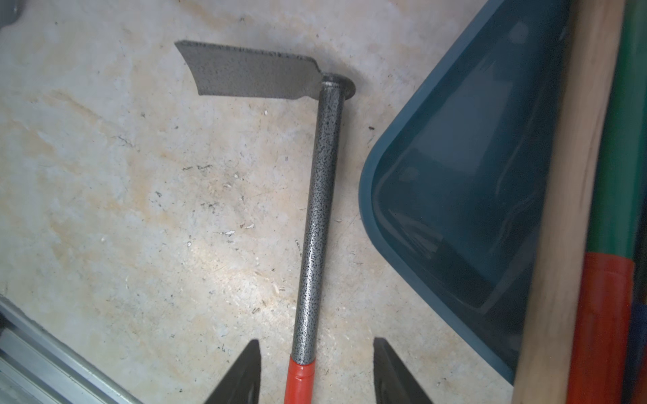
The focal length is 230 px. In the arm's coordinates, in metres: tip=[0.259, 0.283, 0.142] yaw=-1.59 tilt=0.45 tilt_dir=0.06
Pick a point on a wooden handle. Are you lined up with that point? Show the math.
Wooden handle: at (556, 281)
Where the gripper would land: (325, 271)
Offset right in the picture: about 0.143 m
Offset up in the picture: about 0.012 m (as if seen from straight overhead; perspective puts the point's pixel below the landing spot)
Picture right, in the arm's axes = (cos(yaw), sin(yaw)) = (cos(-1.59), sin(-1.59)) = (-0.019, -1.000)
Picture up, in the arm's axes = (-sin(yaw), cos(yaw)) = (1.000, -0.019)
Move = offset right * picture right + offset up * picture up = 0.143 * (-0.019, -1.000) + 0.012 * (1.000, -0.019) = (0.009, -0.143) m
New position = tip + move = (0.259, 0.283) + (0.009, -0.143) = (0.268, 0.140) m
Distance to move = sqrt(0.009^2 + (-0.143)^2) = 0.143 m
Lined up (within 0.02 m)? 0.143 >= 0.02, so no
